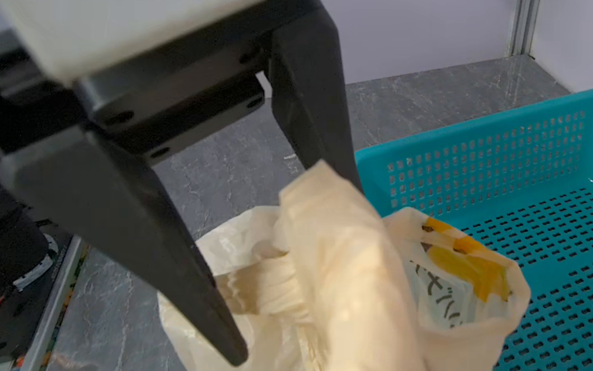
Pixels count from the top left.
The spot at pixel (535, 302) is how far from the camera?
1. 35 cm
2. 66 cm
1
Do you think the spot at pixel (536, 338) or the spot at pixel (288, 122) is closer to the camera?
1. the spot at pixel (536, 338)
2. the spot at pixel (288, 122)
2
Can you tell how far the spot at pixel (28, 266) is from the camera?
1. 49 cm
2. 93 cm
1
How much distance separates the camera from the spot at pixel (437, 197)?
1. 19 cm
2. 42 cm
2
